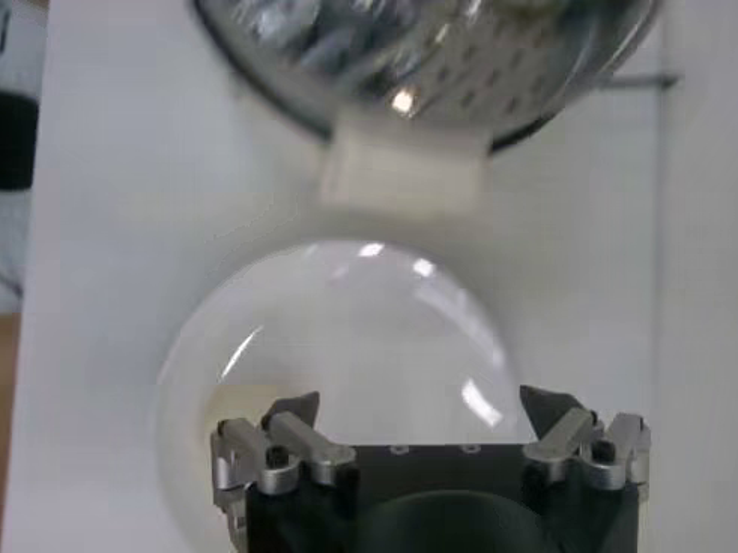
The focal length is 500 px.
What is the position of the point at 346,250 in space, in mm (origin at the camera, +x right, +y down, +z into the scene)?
(-19, -23, 437)

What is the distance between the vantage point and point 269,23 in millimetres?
312

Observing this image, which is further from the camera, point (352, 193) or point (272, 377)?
point (272, 377)

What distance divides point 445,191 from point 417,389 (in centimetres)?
23.7

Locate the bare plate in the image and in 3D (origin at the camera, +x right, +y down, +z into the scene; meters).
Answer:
[338, 346], at (-0.026, 0.063, 0.446)

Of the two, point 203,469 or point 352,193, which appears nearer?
point 352,193

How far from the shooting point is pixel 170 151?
443 mm

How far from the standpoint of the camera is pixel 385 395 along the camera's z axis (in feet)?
1.478

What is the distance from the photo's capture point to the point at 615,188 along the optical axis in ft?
1.628

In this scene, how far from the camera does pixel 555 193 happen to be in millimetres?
488

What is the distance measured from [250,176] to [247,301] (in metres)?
0.112

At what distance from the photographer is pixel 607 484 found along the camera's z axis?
0.453ft

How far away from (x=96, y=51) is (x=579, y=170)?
459 mm

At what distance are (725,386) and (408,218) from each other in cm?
38.4

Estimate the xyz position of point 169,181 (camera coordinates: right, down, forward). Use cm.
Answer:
(-17.2, -8.2, 44.1)

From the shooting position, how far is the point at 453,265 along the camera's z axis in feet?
1.540

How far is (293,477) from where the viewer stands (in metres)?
0.144

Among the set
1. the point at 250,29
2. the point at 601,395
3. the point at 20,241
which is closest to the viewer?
the point at 250,29
